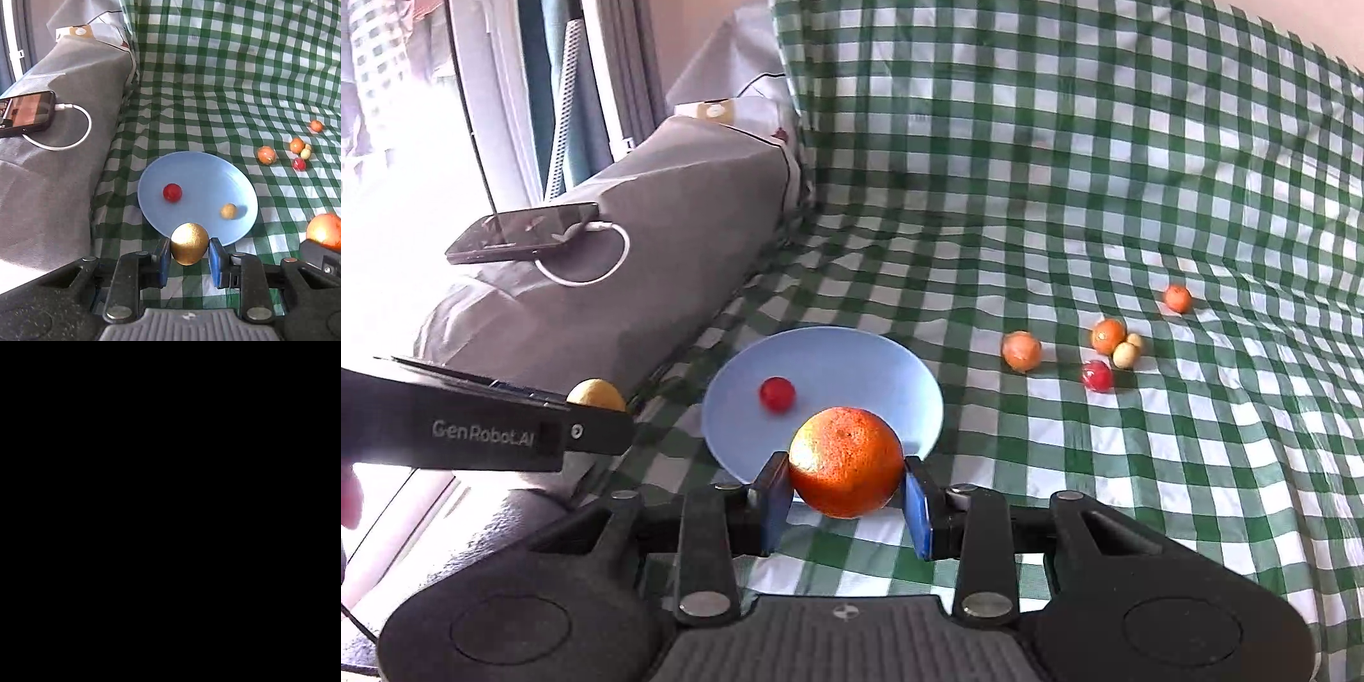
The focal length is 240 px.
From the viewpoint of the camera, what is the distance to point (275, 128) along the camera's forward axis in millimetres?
583

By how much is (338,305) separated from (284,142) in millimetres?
560

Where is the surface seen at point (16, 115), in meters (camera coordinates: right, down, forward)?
(-0.192, -0.071, 0.248)

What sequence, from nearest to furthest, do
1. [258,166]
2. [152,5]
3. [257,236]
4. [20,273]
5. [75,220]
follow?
1. [20,273]
2. [75,220]
3. [257,236]
4. [258,166]
5. [152,5]

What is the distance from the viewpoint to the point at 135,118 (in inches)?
21.59

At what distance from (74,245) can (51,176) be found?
0.082 meters

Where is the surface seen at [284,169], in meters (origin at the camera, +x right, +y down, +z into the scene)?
(0.247, -0.004, 0.483)

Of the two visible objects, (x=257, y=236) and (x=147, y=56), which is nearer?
(x=257, y=236)

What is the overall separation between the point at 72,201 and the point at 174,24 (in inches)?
22.12

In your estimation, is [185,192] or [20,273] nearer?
[20,273]

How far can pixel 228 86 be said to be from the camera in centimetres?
68.6

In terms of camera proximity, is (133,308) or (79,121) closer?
(133,308)

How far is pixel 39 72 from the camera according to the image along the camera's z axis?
349 mm

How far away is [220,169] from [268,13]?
532 millimetres

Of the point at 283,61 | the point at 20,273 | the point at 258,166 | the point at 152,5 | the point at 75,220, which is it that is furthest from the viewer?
the point at 283,61

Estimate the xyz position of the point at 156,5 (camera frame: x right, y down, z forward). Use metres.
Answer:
(-0.048, -0.462, 0.554)

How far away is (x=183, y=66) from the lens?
2.144 feet

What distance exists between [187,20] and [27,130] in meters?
0.545

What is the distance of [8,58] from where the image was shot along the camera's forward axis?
2.068 feet

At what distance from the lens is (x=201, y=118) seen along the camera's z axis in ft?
1.896

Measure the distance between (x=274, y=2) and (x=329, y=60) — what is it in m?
0.282

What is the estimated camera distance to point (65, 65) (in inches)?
14.66

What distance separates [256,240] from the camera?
14.01 inches
